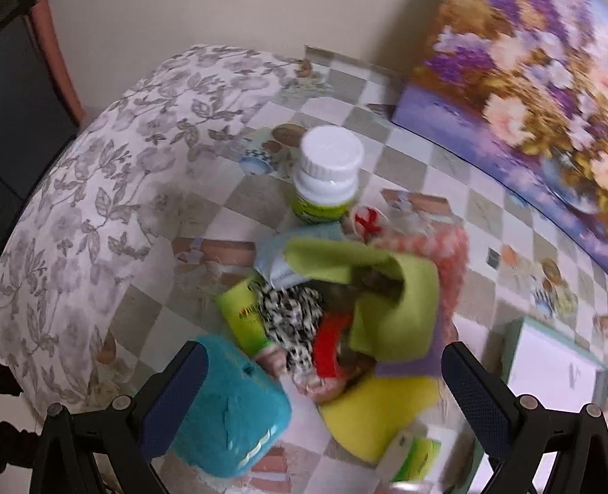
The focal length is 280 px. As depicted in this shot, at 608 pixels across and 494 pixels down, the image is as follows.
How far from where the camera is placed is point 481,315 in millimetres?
255

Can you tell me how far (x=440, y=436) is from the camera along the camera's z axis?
0.660ft

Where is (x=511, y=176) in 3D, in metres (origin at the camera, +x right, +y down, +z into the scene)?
(0.311, -0.115, 0.320)

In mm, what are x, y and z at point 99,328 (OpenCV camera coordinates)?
(-220, 81, 224)

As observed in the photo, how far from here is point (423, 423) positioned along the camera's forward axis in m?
0.207

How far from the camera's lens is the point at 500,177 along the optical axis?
33.1cm

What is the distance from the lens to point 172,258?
0.856 ft

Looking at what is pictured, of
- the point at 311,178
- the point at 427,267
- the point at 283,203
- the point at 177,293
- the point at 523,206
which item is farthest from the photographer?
the point at 523,206

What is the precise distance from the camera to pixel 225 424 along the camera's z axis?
131mm

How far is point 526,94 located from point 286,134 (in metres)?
0.338

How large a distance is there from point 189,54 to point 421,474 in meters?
0.751

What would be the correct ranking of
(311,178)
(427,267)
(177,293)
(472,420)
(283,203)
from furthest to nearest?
(283,203)
(177,293)
(311,178)
(427,267)
(472,420)

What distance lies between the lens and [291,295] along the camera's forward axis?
0.663 ft

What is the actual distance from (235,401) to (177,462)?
14.4 cm

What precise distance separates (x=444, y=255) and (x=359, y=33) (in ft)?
1.317

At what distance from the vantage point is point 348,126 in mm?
353

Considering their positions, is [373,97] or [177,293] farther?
[373,97]

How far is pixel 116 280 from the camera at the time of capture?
246 millimetres

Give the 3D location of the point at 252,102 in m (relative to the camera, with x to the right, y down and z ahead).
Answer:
(-0.078, -0.216, 0.364)

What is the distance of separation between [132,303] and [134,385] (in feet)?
0.271

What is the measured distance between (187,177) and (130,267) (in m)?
0.124

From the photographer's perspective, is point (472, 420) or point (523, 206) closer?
point (472, 420)

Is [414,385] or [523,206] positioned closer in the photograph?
[414,385]
